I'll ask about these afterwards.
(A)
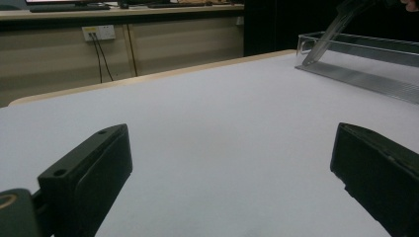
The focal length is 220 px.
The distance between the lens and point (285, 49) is 1.477 m.
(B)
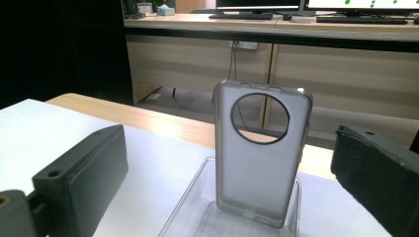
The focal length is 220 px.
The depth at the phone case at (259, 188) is 0.227 m.
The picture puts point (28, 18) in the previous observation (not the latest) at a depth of 1.062 m.
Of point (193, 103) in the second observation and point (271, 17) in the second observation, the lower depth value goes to point (271, 17) in the second observation.
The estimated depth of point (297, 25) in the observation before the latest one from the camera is 1.346 m.
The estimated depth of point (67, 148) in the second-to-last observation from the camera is 0.249 m.
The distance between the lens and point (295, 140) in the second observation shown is 0.185 m.
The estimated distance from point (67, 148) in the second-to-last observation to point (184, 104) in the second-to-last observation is 0.169 m.
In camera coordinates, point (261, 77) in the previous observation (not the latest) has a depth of 0.454 m.
